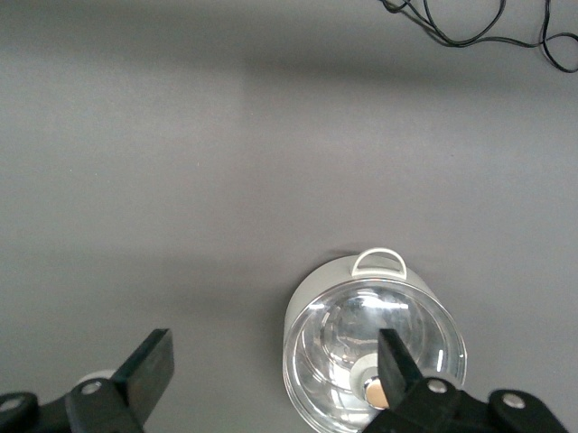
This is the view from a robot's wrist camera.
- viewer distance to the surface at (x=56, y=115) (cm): 56.3
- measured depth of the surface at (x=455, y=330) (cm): 44.3
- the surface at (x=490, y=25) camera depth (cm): 52.3
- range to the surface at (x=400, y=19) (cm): 52.7
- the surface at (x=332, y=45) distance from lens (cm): 53.5
